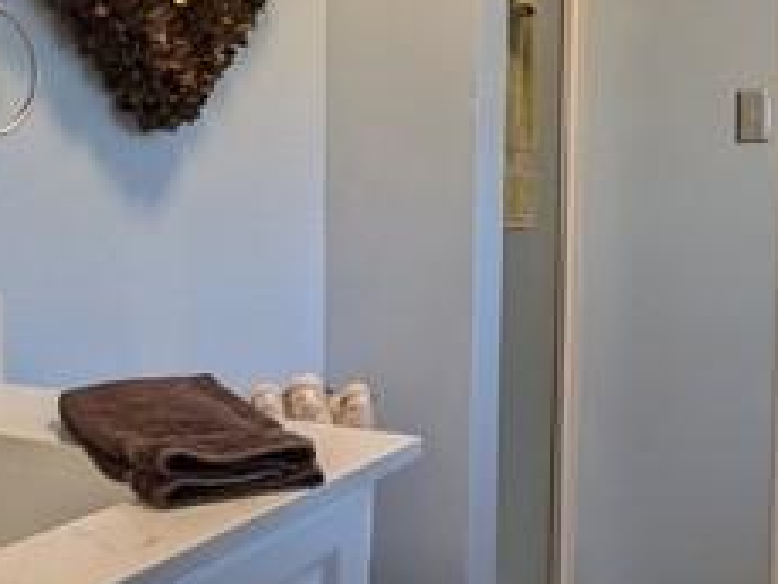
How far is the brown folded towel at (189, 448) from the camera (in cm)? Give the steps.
Opposite edges: (85, 456), (305, 435)
Real size ≈ 19.4 cm
Size in pixels = √((305 − 85)² + (456 − 435)²) = 221 px
Focal length ≈ 1080 px
Distance = focal length × real size ÷ size in pixels = 1080 × 19.4 ÷ 221 = 94.8 cm
